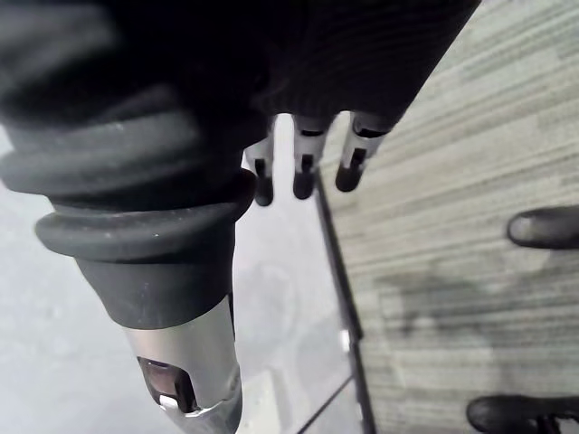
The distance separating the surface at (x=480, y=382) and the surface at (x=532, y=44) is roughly sixty-two centimetres.
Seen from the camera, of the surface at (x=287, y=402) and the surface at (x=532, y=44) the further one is the surface at (x=532, y=44).
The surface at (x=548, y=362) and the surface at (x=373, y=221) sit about thirty-eight centimetres from each other.
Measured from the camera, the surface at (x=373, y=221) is sixty-two centimetres away.
